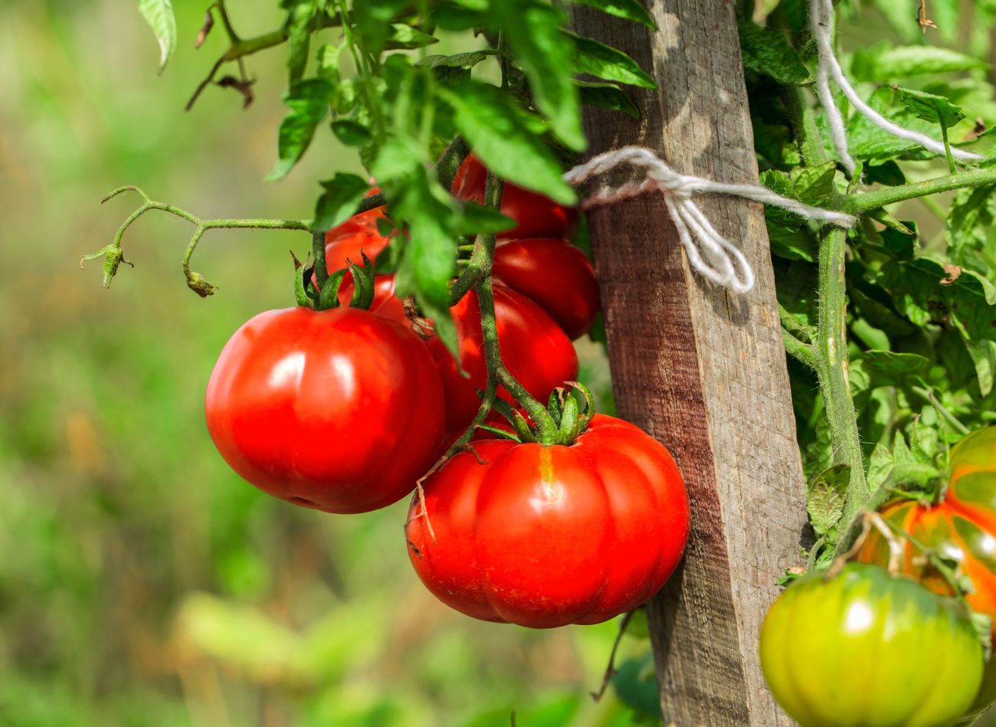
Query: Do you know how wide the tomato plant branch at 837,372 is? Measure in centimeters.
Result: 0.8
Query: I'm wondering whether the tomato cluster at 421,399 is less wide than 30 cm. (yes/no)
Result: yes
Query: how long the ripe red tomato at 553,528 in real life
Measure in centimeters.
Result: 8.2
